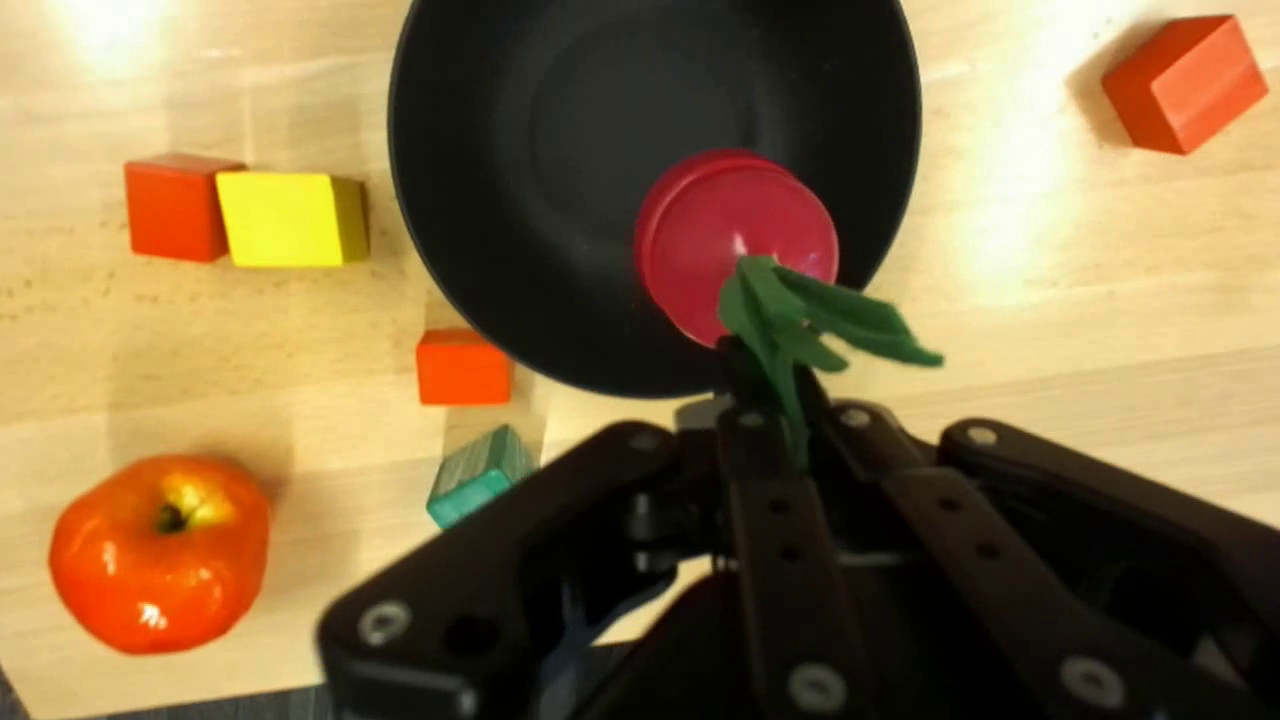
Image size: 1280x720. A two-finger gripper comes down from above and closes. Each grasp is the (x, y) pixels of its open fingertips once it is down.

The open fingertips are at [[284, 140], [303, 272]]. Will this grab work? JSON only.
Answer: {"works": true}

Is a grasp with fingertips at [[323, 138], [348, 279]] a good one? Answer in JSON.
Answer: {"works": true}

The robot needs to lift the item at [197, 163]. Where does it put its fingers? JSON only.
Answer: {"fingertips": [[264, 131], [270, 276]]}

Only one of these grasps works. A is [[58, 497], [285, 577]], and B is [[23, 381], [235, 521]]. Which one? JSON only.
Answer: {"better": "A", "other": "finger_hits_object"}

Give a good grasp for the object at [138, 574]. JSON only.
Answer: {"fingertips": [[65, 487], [269, 605]]}

